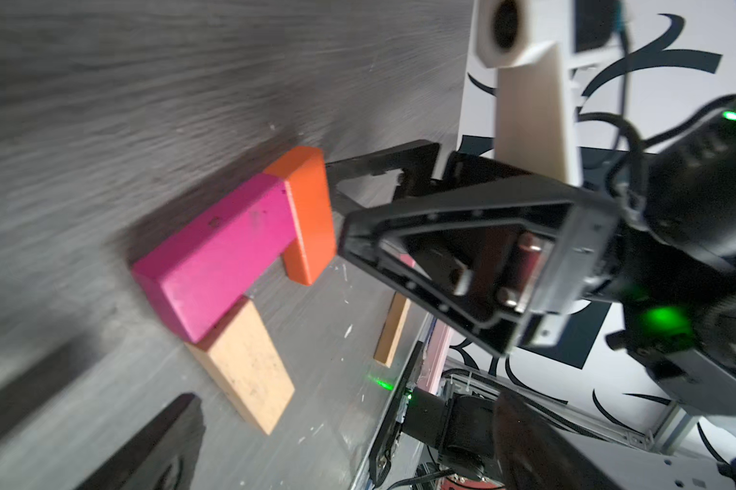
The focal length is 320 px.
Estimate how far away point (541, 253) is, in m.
0.111
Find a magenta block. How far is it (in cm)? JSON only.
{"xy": [218, 252], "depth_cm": 10.6}
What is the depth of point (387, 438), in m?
0.441
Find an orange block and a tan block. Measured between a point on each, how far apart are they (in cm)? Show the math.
Orange block: pixel (309, 212), depth ≈ 14.9 cm
Tan block: pixel (249, 367), depth ≈ 13.5 cm
Offset in the image plane ≈ 6.6 cm
Depth offset = 14.9 − 13.5 = 1.4 cm
Straight-line distance = √(offset in the image plane² + depth offset²) = √(6.6² + 1.4²) = 6.7 cm
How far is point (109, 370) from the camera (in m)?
0.097
